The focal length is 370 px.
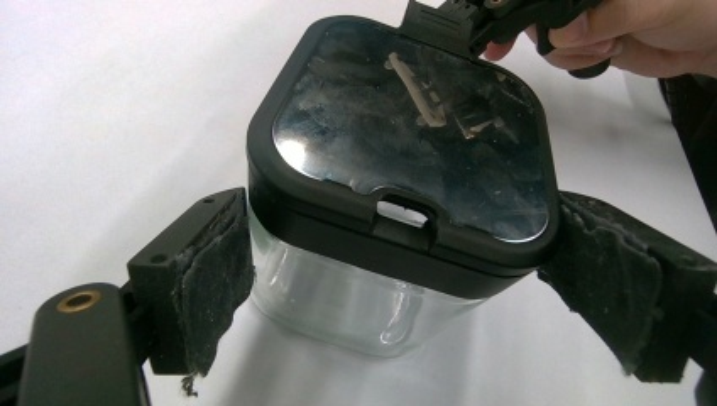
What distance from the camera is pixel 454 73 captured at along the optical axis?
10.9 cm

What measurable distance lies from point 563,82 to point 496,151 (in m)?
0.262

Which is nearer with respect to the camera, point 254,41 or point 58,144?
point 58,144

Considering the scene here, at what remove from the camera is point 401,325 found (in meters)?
0.145

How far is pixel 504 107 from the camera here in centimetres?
10.5

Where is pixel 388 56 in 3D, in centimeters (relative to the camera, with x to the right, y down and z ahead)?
(0.9, -4.3, 10.7)

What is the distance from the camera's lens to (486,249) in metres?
0.077

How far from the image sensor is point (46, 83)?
17.9 centimetres

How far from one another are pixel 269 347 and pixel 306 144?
3.38 inches

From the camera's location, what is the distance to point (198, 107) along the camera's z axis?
19.3 cm

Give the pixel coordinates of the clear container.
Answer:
(372,296)

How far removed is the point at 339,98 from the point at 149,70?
16.4 cm

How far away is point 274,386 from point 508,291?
4.35 inches

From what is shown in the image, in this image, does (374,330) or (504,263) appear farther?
(374,330)

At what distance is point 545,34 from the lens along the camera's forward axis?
173 millimetres

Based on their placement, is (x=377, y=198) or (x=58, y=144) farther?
(x=58, y=144)

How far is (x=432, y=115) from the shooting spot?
0.315 ft

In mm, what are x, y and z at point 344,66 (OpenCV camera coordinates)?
(-4, -37, 99)
